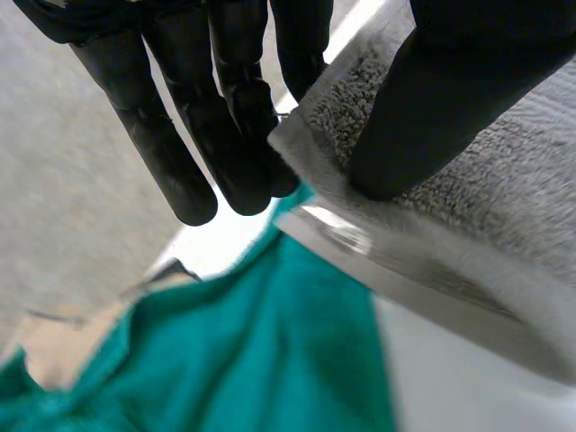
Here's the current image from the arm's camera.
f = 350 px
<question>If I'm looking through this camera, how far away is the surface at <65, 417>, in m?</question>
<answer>0.260 meters</answer>
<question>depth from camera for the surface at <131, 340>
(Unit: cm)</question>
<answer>29.1 centimeters</answer>
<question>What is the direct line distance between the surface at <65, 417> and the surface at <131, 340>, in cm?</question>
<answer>6.6 centimeters</answer>
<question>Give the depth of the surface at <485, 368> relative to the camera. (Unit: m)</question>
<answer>0.172 meters</answer>
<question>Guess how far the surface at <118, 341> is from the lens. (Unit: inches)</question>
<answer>11.2 inches</answer>
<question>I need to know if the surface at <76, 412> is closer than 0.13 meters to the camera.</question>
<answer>nope</answer>
